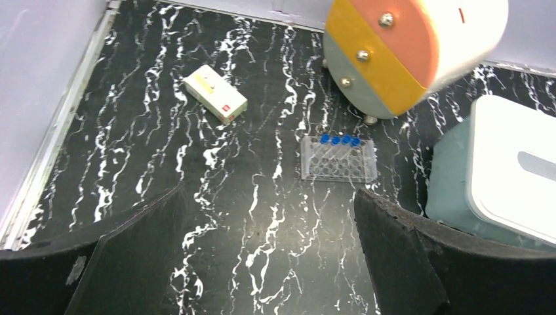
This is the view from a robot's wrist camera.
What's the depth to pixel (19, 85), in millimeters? ~445 mm.
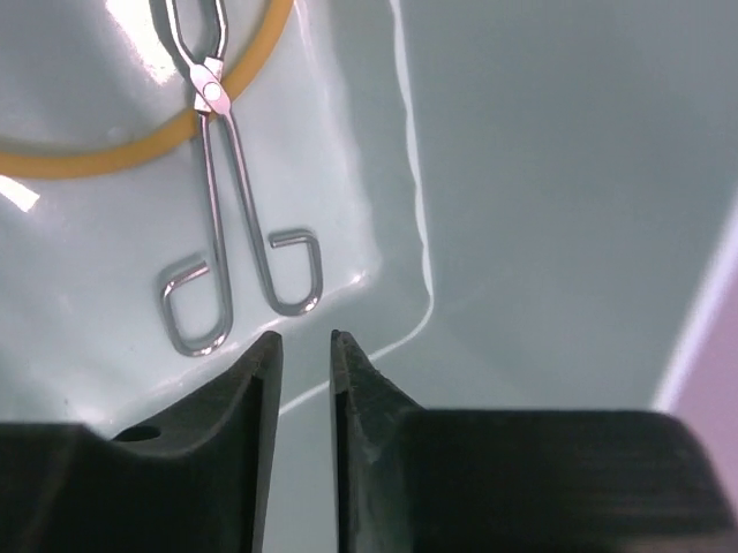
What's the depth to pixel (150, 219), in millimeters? ~185 mm.
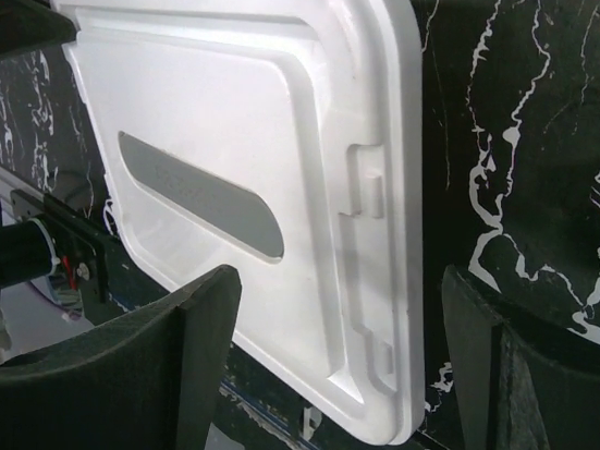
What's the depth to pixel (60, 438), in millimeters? ~66 mm.
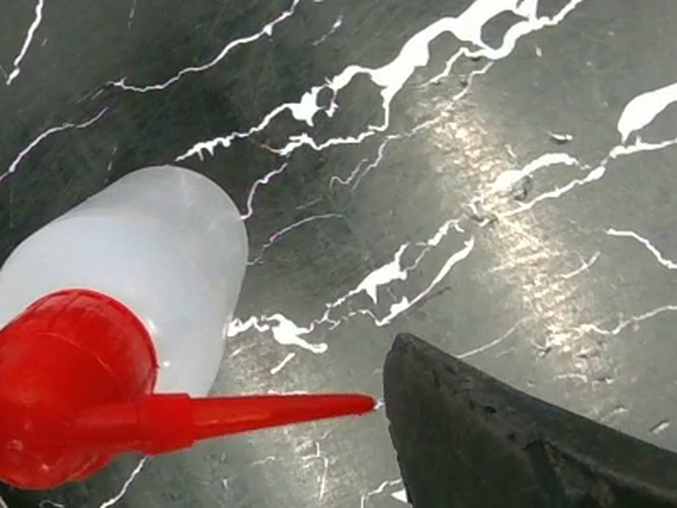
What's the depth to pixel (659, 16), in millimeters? ~253 mm.
